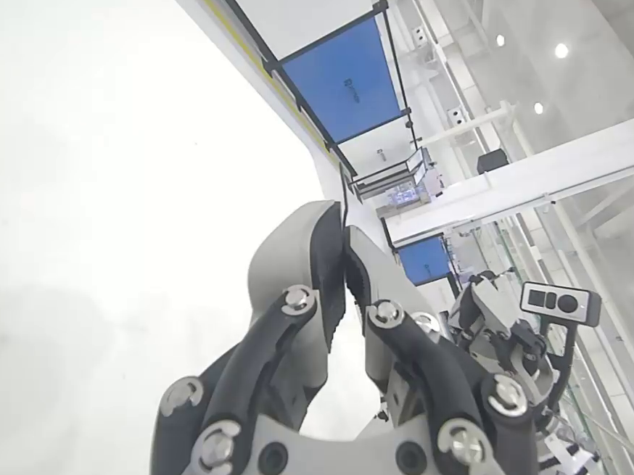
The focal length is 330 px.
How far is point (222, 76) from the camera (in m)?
0.466
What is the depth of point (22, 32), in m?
0.203
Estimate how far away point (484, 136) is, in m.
5.136
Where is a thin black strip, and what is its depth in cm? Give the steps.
Pixel: (381, 4)
Endpoints: (292, 59), (386, 2)
Size in the image = sqrt((386 - 292)^2 + (59 - 2)^2) = 110 px
Real size ≈ 78.8 cm
Distance from the camera = focal length * real size / size in the image = 330 * 78.8 / 110 = 236.4 cm
